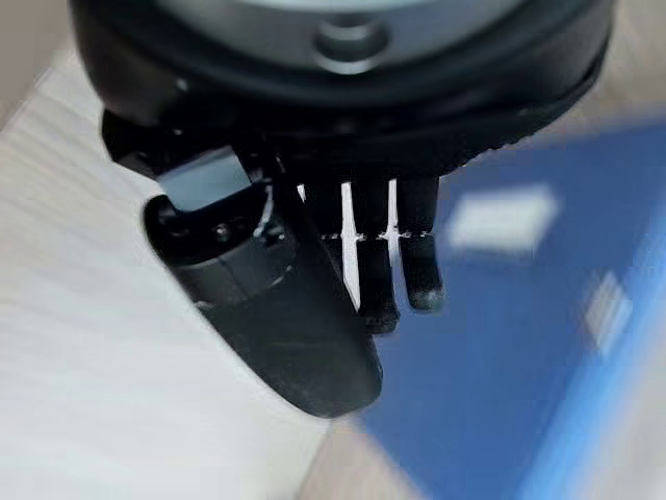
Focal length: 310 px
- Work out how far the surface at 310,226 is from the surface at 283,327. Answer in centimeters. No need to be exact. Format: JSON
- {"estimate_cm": 2}
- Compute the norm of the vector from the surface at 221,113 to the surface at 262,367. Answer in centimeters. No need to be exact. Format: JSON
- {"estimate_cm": 5}
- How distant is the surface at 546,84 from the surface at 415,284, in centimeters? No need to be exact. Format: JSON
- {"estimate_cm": 9}
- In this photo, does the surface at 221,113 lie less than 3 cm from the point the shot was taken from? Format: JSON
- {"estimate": false}
